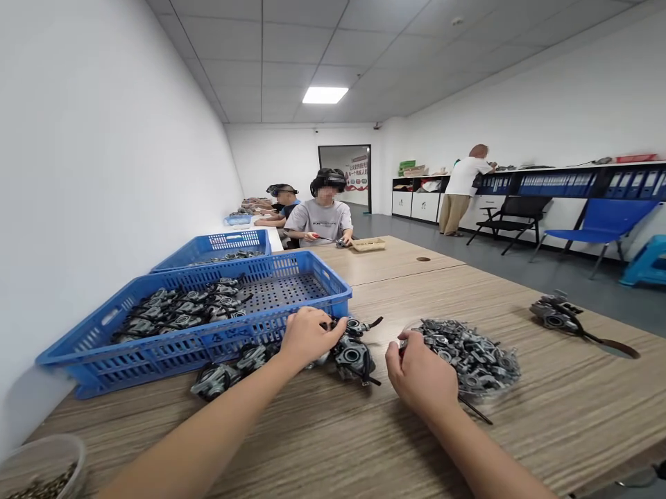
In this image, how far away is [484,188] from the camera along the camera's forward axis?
135.56 inches

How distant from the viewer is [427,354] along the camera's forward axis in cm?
35.3

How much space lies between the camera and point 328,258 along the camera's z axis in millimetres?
1150

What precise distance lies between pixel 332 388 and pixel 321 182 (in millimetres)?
1406

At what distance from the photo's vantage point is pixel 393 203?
587.9 cm

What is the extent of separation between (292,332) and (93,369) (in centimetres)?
40.2

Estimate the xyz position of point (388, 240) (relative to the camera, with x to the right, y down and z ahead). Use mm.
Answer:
(322, -65, 1283)

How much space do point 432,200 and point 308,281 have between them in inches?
181.55

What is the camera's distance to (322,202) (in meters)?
1.582

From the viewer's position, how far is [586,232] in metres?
2.666

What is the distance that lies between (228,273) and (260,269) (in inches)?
4.95

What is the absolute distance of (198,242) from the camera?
1.242 metres

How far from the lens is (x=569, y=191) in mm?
2659

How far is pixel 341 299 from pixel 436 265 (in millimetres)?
605

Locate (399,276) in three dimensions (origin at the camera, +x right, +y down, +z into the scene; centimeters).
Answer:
(26.1, 14.4, 87.9)

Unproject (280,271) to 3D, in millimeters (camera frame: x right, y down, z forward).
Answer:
(-223, 120, 908)

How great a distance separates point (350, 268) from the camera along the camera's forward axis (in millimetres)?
1009

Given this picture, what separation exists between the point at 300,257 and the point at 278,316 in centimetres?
40.9
